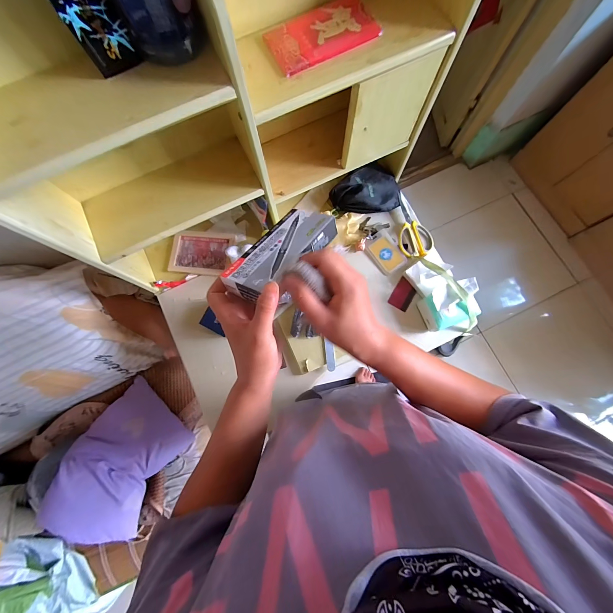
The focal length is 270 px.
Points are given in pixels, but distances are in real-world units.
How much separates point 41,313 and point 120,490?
1.896 feet

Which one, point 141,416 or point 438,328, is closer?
point 438,328

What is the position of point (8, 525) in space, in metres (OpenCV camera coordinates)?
(-0.975, 0.717, 0.885)

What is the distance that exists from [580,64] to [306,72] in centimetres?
164.1

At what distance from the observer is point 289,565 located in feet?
0.550

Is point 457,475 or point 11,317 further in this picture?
point 11,317

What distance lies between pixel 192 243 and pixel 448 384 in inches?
28.19

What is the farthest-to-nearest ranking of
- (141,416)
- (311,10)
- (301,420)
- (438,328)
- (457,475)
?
(141,416) > (438,328) > (311,10) > (301,420) > (457,475)

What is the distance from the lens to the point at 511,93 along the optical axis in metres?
1.359

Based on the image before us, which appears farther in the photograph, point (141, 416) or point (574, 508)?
point (141, 416)

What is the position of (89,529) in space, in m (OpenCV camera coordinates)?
(-0.641, 0.659, 0.798)

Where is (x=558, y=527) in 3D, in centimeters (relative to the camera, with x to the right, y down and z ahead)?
(14.0, 12.3, 15.0)

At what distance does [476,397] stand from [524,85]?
5.787 feet

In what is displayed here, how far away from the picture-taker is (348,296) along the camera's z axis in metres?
0.268

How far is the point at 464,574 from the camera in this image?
0.446 ft

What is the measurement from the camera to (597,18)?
1.226 metres

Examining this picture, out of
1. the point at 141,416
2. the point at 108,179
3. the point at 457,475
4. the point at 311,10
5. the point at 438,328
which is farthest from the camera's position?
the point at 141,416

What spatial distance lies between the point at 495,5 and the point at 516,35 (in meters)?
0.333

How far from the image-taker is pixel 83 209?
558 millimetres

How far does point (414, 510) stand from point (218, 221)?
0.765 m

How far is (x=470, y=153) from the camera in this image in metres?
1.712

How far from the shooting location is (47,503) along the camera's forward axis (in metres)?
0.791

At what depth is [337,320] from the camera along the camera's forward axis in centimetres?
27.1
